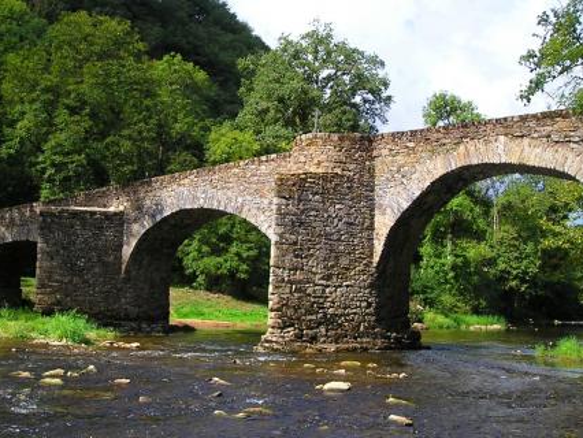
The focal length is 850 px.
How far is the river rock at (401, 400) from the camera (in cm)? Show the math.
Edge pixels: (386, 398), (413, 404)
Actual size ≈ 32.1 cm
Size in the image = √((413 − 386)² + (404 − 398)²) = 28 px
Depth = focal length × actual size / size in the image = 850 × 32.1 / 28 = 974.5 cm
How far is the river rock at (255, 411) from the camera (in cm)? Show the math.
Edge pixels: (243, 409), (272, 411)
Actual size ≈ 30.2 cm
Size in the image = √((272 − 243)² + (411 − 409)²) = 29 px
Depth = focal length × actual size / size in the image = 850 × 30.2 / 29 = 885.2 cm
